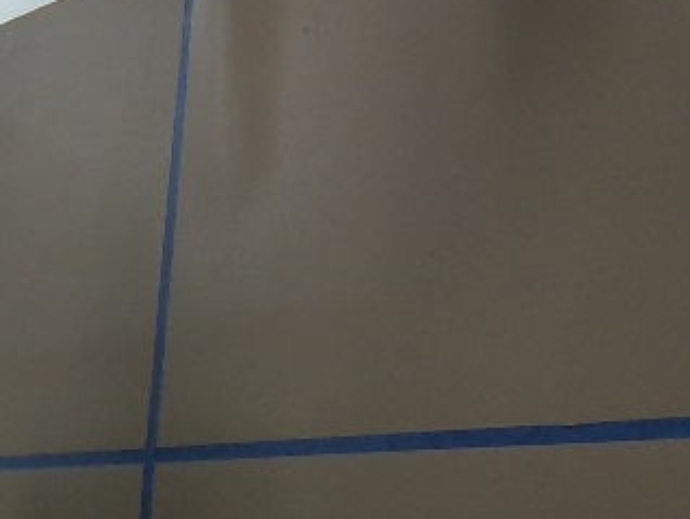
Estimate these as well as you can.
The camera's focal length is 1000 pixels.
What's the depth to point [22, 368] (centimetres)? 79.8 centimetres
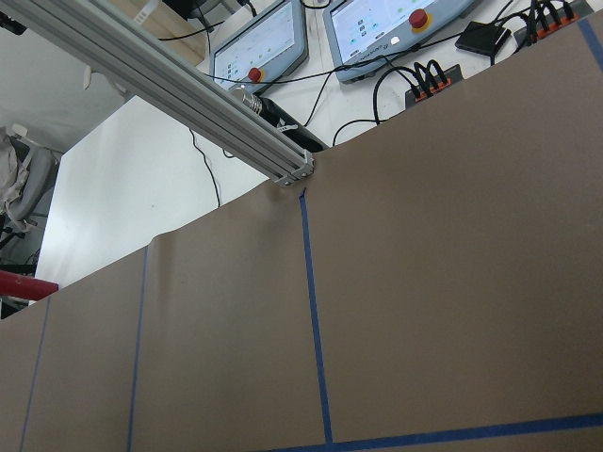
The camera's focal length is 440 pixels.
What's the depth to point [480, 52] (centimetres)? 67.1 centimetres
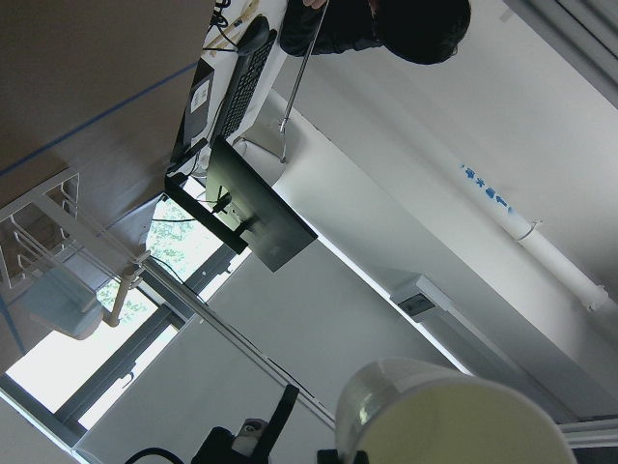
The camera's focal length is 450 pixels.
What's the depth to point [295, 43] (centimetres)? 125.8 centimetres
